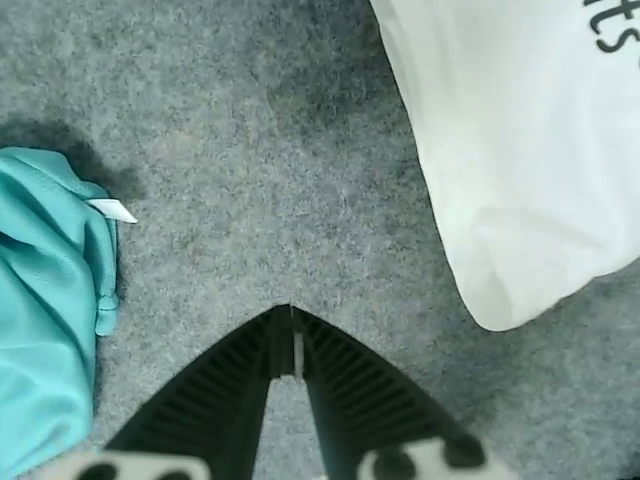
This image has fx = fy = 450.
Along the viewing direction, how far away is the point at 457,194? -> Roughly 17.4 cm
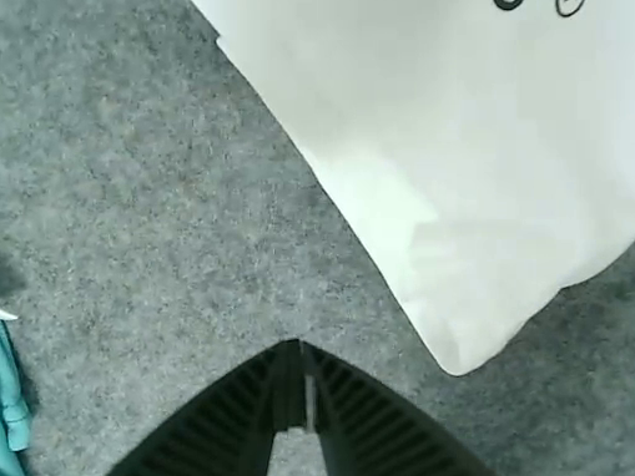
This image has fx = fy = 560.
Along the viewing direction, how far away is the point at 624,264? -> Roughly 19.2 cm
